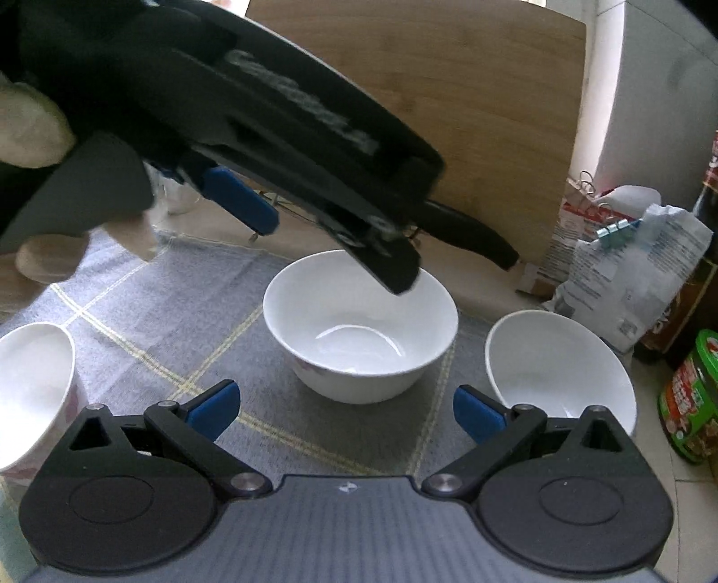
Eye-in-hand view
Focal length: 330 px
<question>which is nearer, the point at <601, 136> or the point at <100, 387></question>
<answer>point at <100, 387></answer>
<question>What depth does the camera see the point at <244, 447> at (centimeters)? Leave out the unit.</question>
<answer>16.9</answer>
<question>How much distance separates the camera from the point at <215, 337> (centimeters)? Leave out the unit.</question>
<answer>23.0</answer>
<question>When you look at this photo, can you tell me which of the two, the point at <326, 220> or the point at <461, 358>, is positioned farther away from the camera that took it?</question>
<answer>point at <461, 358></answer>
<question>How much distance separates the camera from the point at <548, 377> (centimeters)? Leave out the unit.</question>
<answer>19.9</answer>
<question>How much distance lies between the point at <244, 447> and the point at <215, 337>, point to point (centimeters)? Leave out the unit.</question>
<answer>9.2</answer>
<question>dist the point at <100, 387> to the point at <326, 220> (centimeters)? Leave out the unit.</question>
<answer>20.4</answer>
